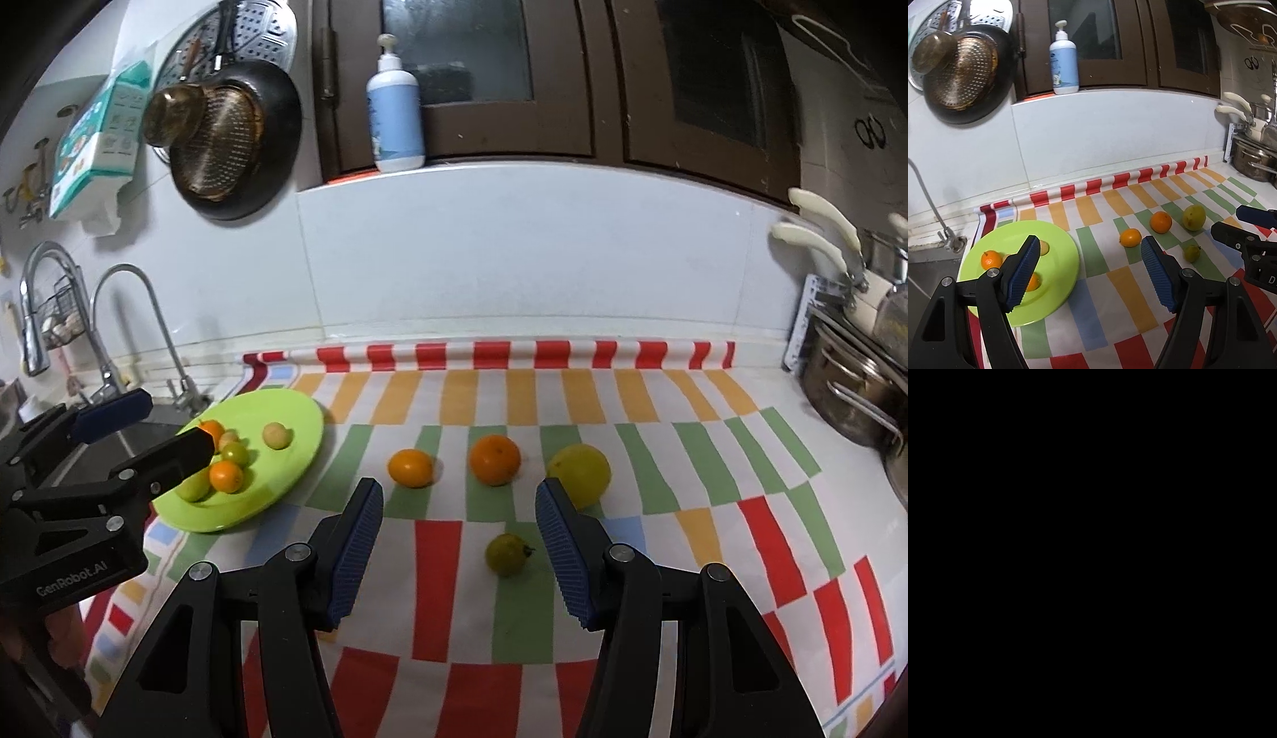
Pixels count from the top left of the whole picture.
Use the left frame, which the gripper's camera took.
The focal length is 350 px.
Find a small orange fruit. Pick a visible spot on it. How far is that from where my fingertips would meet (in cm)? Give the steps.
Where the fingertips would meet: at (462, 486), depth: about 12.9 cm
Small orange fruit: at (409, 467), depth: about 27.6 cm
Ahead = object depth - fingertip depth = 27.6 - 12.9 = 14.7 cm
Right of the fingertips: about -4.1 cm
Down from the fingertips: about 2.6 cm
Straight-line distance = sqrt(ahead^2 + right^2 + down^2) = sqrt(14.7^2 + (-4.1)^2 + 2.6^2) = 15.5 cm
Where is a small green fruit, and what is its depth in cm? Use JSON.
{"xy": [508, 554], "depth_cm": 20.5}
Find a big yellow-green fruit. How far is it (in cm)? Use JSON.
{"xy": [584, 472], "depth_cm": 23.2}
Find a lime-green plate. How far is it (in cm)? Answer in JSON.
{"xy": [295, 432], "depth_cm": 34.2}
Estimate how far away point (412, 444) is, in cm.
33.3
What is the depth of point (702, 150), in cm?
31.1
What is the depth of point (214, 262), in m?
0.400
